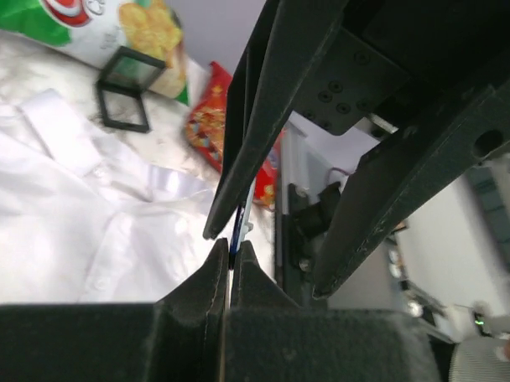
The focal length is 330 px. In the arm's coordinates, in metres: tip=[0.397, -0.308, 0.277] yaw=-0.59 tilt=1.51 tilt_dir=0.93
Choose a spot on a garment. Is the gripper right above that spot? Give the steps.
Garment: at (89, 224)
Where the gripper would land: (72, 340)
Offset right in the picture ≈ -0.020 m (as if seen from straight overhead; perspective puts the point's pixel right of the landing spot)
Offset up in the picture ≈ 0.108 m
Picture right, in the arm's axes = (cos(yaw), sin(yaw)) = (cos(-0.59), sin(-0.59)) = (0.831, -0.556)
Picture up, in the arm's axes = (-sin(yaw), cos(yaw)) = (0.556, 0.831)
Move = offset right × picture right + offset up × picture up = -0.020 × (0.831, -0.556) + 0.108 × (0.556, 0.831) = (0.043, 0.101) m
Target = tip + move = (0.397, -0.308) + (0.043, 0.101) = (0.440, -0.207) m
Distance to move = √(0.043² + 0.101²) = 0.110 m
Lined up (within 0.02 m)? 0.110 ≥ 0.02, so no
